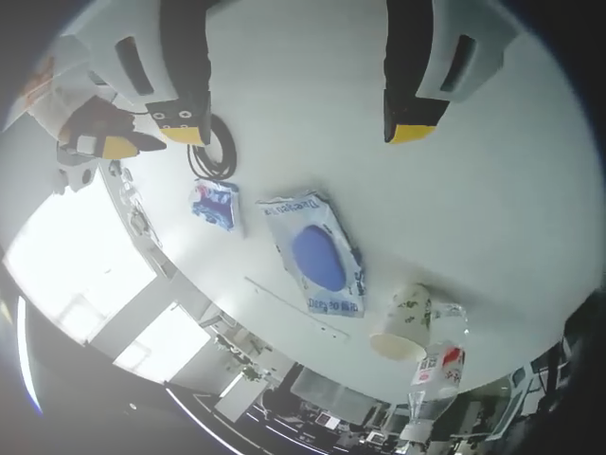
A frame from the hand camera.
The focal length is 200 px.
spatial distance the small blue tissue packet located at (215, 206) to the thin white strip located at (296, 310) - 28.5 centimetres.
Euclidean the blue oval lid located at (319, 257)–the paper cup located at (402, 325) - 13.8 centimetres.
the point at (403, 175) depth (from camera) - 15.4 centimetres.
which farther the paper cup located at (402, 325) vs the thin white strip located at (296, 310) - The thin white strip.
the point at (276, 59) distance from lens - 14.6 centimetres.
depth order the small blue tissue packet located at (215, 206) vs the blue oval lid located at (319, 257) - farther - The small blue tissue packet.
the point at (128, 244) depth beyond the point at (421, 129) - 171.5 centimetres.
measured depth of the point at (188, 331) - 308.9 centimetres.
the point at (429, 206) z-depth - 15.4 centimetres.
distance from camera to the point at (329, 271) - 26.6 centimetres.
